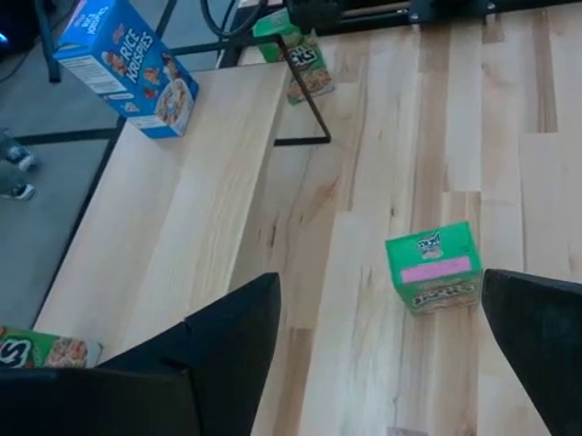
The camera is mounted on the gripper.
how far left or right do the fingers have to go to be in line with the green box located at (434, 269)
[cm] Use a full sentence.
Lining my fingers up with the green box located at (434, 269) takes a sideways move of 6.1 cm right.

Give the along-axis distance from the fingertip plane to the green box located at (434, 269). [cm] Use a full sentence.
Projected onto the approach axis, the distance from the fingertips to the green box located at (434, 269) comes to 18.5 cm.

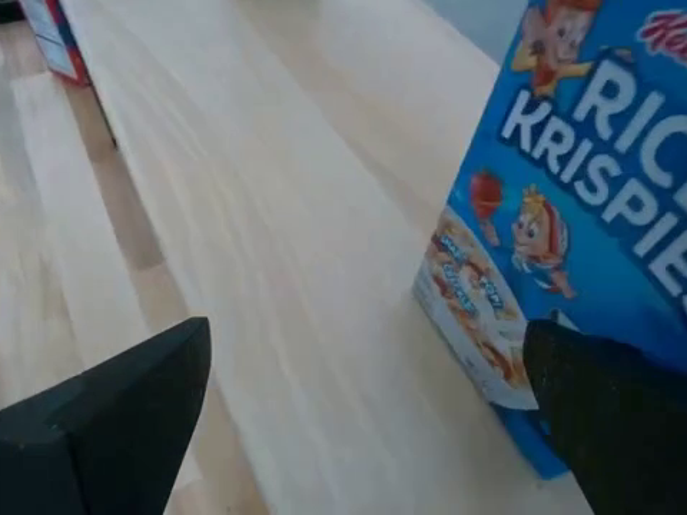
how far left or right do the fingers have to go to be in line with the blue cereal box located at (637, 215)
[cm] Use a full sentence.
Lining my fingers up with the blue cereal box located at (637, 215) takes a sideways move of 4.1 cm right.

